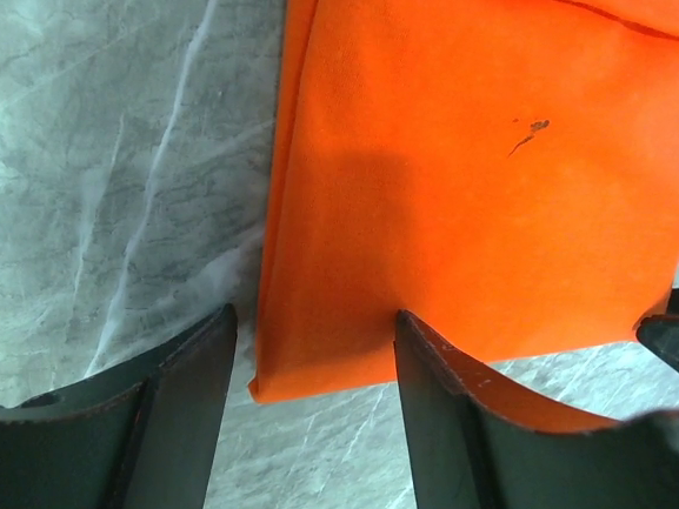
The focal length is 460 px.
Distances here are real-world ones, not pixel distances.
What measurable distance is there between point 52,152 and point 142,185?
21 mm

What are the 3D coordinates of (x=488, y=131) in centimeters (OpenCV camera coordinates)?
(4.7, -3.9, 14.6)

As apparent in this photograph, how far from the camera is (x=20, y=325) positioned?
0.121m

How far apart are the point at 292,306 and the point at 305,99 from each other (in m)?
0.062

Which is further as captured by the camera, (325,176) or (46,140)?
(325,176)

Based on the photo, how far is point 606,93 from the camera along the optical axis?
0.511 ft

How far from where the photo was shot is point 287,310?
14.4 centimetres

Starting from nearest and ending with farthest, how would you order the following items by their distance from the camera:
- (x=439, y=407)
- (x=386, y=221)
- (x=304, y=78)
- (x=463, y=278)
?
(x=439, y=407), (x=304, y=78), (x=386, y=221), (x=463, y=278)

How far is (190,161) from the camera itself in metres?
0.122

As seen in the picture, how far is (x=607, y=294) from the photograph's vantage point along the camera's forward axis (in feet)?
0.641

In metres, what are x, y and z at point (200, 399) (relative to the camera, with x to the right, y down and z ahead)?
(-0.034, 0.036, 0.111)

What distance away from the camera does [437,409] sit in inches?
3.55

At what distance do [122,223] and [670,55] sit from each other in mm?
186

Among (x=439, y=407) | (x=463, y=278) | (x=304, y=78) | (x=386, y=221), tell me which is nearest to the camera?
(x=439, y=407)

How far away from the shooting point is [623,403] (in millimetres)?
361

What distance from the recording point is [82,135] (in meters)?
0.107

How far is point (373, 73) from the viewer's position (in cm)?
12.2

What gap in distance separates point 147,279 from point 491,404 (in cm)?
10.0

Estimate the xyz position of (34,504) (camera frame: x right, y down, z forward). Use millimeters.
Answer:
(-38, 31, 55)

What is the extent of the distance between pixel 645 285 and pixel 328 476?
0.171 meters

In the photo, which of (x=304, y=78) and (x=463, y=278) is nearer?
(x=304, y=78)

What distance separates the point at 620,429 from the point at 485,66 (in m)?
0.120

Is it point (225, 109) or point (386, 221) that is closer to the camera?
point (225, 109)
